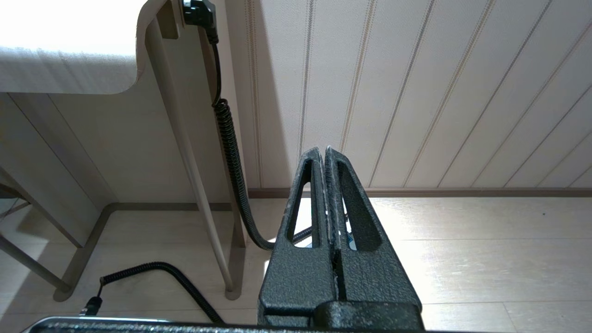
[request] Quick one: depth of the spot at pixel (329,105)?
1: 105.8 centimetres
2: 74.5 centimetres
[reply] 1
[request] What distance separates the spot at pixel (302,134) from the camera?
1: 42.8 centimetres
2: 116.1 centimetres
3: 70.5 centimetres
[reply] 2
[request] The spot at pixel (208,247) is how far from the camera?
1: 61.0 centimetres
2: 15.6 centimetres
3: 120.8 centimetres
4: 30.8 centimetres
[reply] 3
[request] The spot at pixel (316,55) — depth?
1: 91.2 centimetres
2: 61.0 centimetres
3: 40.8 centimetres
[reply] 1
[request] How far off is the spot at pixel (35,306) from whoever took this picture?
1: 103.2 centimetres
2: 181.4 centimetres
3: 318.9 centimetres
4: 560.6 centimetres
[reply] 1
